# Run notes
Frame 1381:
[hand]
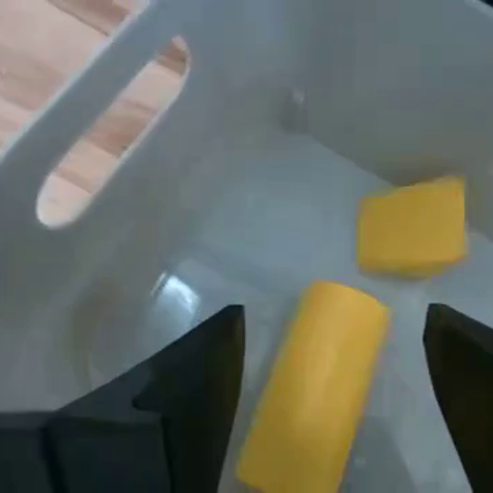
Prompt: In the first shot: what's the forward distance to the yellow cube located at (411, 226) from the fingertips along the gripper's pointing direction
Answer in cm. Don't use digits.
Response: Five centimetres

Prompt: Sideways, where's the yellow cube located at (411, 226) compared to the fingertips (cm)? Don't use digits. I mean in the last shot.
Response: Right three centimetres

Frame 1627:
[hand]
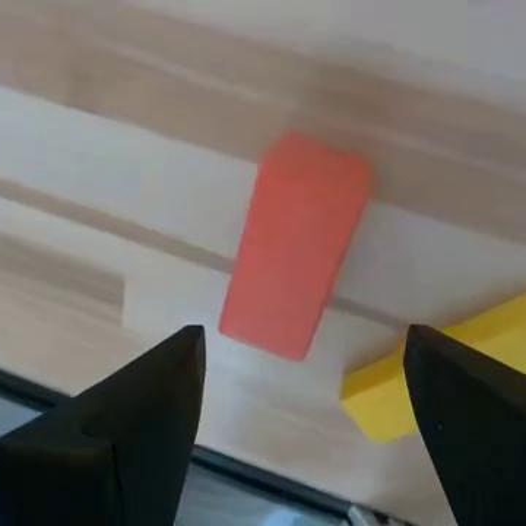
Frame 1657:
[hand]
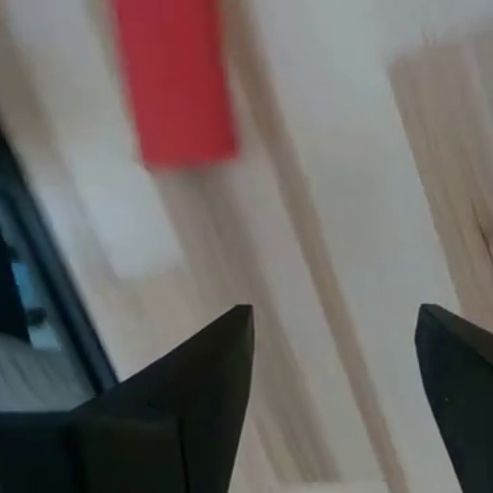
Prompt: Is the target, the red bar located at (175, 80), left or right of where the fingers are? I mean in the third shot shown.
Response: Left

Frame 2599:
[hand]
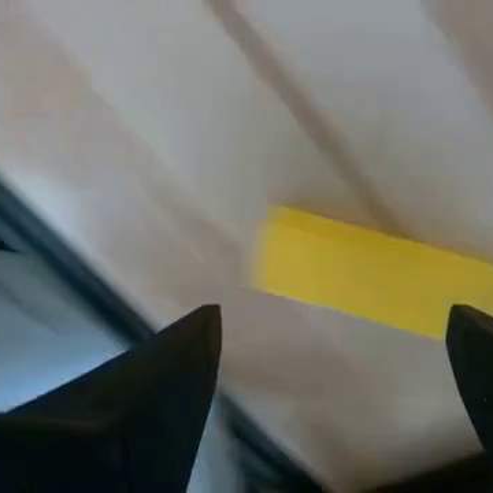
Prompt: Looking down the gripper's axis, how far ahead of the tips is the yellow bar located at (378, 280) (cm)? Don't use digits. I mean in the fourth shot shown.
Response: Four centimetres

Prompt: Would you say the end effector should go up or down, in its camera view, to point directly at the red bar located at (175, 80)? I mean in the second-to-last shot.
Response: Up

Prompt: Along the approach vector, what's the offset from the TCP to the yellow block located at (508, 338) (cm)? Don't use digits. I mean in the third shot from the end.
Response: Four centimetres

